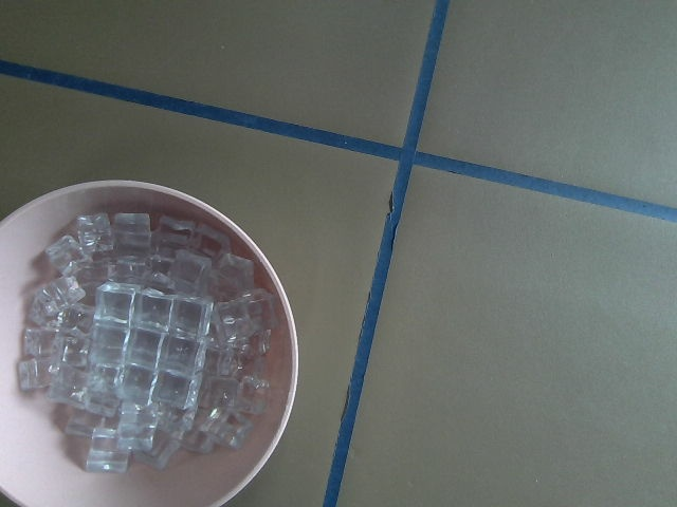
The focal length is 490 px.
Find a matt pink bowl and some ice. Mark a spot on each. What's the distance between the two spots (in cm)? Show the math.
Matt pink bowl: pixel (40, 465), depth ≈ 30.5 cm
Ice: pixel (104, 458), depth ≈ 31.9 cm
Offset in the image plane ≈ 3.4 cm
Depth offset = 31.9 - 30.5 = 1.4 cm
Distance = sqrt(offset in the image plane^2 + depth offset^2) = sqrt(3.4^2 + 1.4^2) = 3.7 cm
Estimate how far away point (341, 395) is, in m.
0.374
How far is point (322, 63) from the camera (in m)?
0.366
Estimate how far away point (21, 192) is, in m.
0.366
